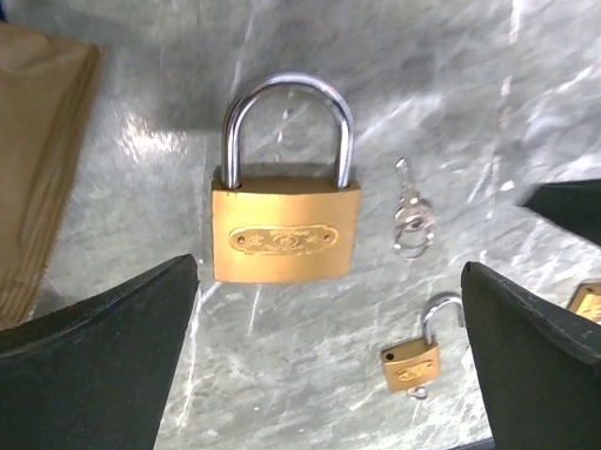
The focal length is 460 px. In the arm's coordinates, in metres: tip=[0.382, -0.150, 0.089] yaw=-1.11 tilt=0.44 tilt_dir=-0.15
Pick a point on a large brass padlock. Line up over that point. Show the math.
Large brass padlock: at (285, 228)
Going straight down, the gripper lands at: (295, 182)
Error right in the picture ≈ -0.007 m
Error up in the picture ≈ -0.019 m
Picture right, in the arm's axes = (cos(yaw), sin(yaw)) = (cos(-1.11), sin(-1.11)) = (0.445, -0.896)
Picture up, in the arm's axes = (-sin(yaw), cos(yaw)) = (0.896, 0.445)
Move = error right × picture right + error up × picture up = -0.007 × (0.445, -0.896) + (-0.019) × (0.896, 0.445) = (-0.020, -0.002) m
Target = tip + move = (0.382, -0.150) + (-0.020, -0.002) = (0.362, -0.152) m
Length of the move = √((-0.020)² + (-0.002)²) = 0.02010 m
Lined up before moving (within 0.02 m)? 0.02010 ≥ 0.02, so no
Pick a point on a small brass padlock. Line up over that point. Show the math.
Small brass padlock: at (409, 362)
Going straight down, the gripper lands at: (295, 182)
Error right in the picture ≈ 0.067 m
Error up in the picture ≈ -0.136 m
Picture right, in the arm's axes = (cos(yaw), sin(yaw)) = (cos(-1.11), sin(-1.11)) = (0.445, -0.896)
Picture up, in the arm's axes = (-sin(yaw), cos(yaw)) = (0.896, 0.445)
Move = error right × picture right + error up × picture up = 0.067 × (0.445, -0.896) + (-0.136) × (0.896, 0.445) = (-0.092, -0.121) m
Target = tip + move = (0.382, -0.150) + (-0.092, -0.121) = (0.290, -0.271) m
Length of the move = √((-0.092)² + (-0.121)²) = 0.152 m
Lined up before moving (within 0.02 m)? 0.152 ≥ 0.02, so no
